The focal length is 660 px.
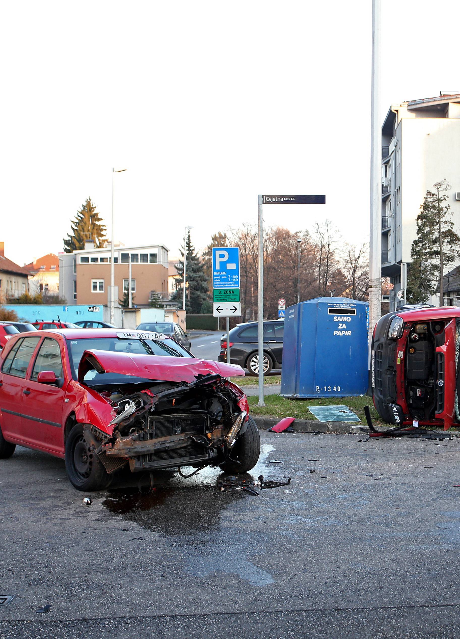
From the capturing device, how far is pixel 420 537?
15.2ft

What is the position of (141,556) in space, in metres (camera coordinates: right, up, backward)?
(-0.60, -1.59, -4.43)

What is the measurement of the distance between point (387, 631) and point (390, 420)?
629cm

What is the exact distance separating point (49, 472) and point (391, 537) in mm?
4100

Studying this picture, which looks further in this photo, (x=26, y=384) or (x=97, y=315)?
(x=97, y=315)

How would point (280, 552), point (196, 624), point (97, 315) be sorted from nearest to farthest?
1. point (196, 624)
2. point (280, 552)
3. point (97, 315)

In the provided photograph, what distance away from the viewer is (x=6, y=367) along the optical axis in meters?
8.18

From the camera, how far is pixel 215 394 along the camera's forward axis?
632 centimetres

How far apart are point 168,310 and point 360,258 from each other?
62.5ft

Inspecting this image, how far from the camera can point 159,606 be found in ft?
11.8

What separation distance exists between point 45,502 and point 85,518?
0.70 metres

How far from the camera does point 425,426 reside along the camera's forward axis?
9.34 m

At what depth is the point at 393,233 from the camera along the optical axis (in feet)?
195

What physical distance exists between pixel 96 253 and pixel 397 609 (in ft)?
255

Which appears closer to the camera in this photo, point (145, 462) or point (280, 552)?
point (280, 552)

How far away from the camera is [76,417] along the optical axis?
20.1ft

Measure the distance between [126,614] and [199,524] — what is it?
5.47 feet

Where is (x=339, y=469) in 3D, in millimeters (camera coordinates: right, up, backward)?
(1187, -1629, -7125)

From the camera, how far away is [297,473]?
701 cm

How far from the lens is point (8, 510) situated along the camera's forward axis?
5667 mm

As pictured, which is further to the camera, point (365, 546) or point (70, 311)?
point (70, 311)

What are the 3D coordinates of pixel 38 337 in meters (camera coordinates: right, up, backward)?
(-2.26, -0.21, -7.74)

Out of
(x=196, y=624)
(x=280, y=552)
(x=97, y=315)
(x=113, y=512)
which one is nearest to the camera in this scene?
(x=196, y=624)
